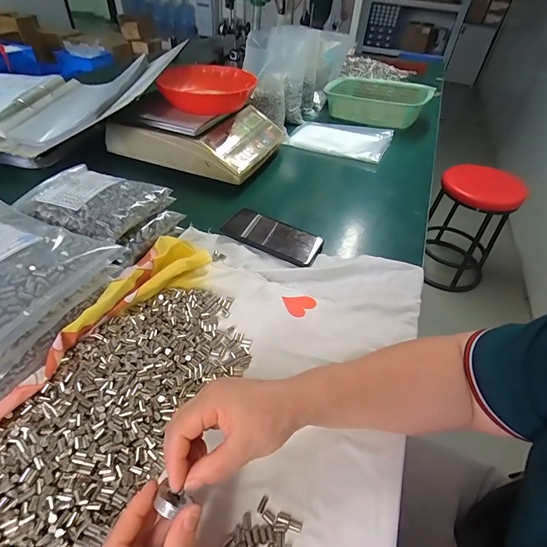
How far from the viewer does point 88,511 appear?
0.903 feet

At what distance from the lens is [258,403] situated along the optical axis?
0.846 feet

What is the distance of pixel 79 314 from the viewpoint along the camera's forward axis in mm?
388

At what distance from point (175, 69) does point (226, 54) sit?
85.6 centimetres

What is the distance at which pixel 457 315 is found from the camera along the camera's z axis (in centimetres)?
152.2

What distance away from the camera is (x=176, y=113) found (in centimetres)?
68.1

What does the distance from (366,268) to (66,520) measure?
45.3 cm

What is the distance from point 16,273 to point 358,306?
1.306ft

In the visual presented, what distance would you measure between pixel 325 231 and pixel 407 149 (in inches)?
18.21

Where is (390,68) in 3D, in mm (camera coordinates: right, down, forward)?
(475, -831, 1352)

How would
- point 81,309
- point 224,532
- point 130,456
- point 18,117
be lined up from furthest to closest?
point 18,117 > point 81,309 > point 130,456 > point 224,532

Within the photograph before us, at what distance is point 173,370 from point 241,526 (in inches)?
6.36

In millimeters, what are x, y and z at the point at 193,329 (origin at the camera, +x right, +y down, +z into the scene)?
(-99, 70, 416)

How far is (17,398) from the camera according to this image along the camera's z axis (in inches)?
12.43

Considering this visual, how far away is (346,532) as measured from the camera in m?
0.281

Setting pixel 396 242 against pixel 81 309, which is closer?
pixel 81 309

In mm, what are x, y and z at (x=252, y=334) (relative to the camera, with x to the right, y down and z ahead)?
(-27, 77, 420)

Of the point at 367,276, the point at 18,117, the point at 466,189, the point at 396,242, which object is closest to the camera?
the point at 367,276

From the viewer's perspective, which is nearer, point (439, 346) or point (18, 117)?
point (439, 346)

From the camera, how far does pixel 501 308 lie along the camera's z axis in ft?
5.015

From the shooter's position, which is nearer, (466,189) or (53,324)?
(53,324)

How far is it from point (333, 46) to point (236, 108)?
54.2 cm

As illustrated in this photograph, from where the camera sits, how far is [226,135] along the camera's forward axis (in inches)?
27.41
